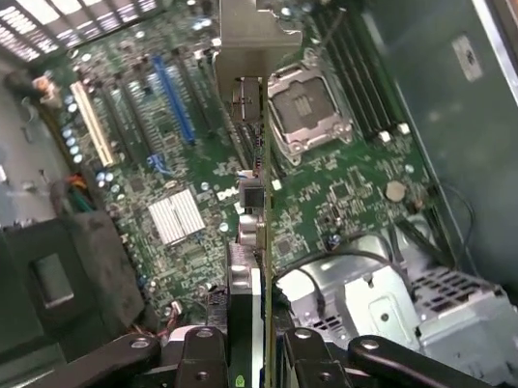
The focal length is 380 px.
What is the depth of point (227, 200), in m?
0.38
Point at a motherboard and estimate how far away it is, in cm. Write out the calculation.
Position in the image: (146, 122)
Edges: (94, 172), (379, 59)
Apparent span = sqrt((379 - 94)**2 + (172 - 59)**2) = 307 px
Real span ~ 30.5 cm
Distance = focal length * real span / apparent span = 380 * 30.5 / 307 = 37.8 cm
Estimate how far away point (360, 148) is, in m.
0.38
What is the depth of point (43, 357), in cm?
23.6
